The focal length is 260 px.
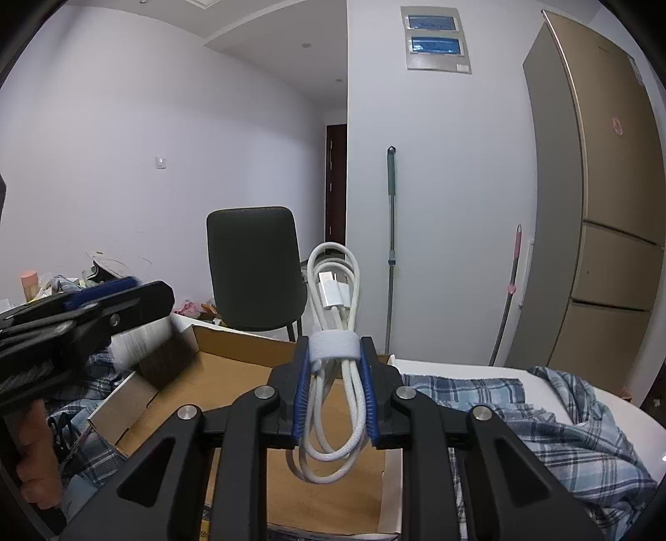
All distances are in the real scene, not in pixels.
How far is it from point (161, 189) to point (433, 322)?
1.930 metres

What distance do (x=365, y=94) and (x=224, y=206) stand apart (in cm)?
155.1

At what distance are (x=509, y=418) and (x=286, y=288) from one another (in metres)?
0.957

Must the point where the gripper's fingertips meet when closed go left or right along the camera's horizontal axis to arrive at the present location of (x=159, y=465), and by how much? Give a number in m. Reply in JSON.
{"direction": "left", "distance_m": 0.050}

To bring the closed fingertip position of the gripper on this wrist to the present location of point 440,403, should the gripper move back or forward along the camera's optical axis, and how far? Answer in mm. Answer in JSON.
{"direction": "forward", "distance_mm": 100}

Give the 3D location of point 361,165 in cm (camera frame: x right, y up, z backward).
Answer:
(14.7, 55.3, -116.5)

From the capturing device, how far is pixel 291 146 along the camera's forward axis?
9.504 ft

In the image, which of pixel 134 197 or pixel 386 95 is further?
pixel 134 197

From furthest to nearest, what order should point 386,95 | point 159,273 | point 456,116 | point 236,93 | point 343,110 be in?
point 343,110 → point 236,93 → point 159,273 → point 386,95 → point 456,116

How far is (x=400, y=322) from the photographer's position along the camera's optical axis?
51.13 inches

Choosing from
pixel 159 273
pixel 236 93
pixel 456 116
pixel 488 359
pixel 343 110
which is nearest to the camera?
pixel 456 116

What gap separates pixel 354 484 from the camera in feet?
0.482

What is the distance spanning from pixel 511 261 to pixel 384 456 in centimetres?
118.3

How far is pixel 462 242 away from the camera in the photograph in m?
1.082

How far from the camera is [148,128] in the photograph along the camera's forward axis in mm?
1170

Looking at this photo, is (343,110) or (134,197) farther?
(343,110)

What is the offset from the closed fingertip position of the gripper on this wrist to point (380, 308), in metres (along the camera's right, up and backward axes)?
(0.254, -0.125, -1.191)

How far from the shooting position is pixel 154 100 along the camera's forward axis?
1.116 metres

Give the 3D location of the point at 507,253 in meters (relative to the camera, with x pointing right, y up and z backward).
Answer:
(0.829, 0.118, -1.002)

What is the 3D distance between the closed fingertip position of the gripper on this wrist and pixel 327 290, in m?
0.031

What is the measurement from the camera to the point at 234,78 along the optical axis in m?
1.725

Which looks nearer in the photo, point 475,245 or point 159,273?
point 475,245

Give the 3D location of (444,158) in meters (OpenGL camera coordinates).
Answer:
(0.521, 0.552, -1.008)

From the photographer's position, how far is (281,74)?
2.201m

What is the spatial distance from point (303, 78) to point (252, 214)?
102.87 inches

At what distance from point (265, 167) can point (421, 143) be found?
1950 mm

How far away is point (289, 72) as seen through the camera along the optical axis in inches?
85.74
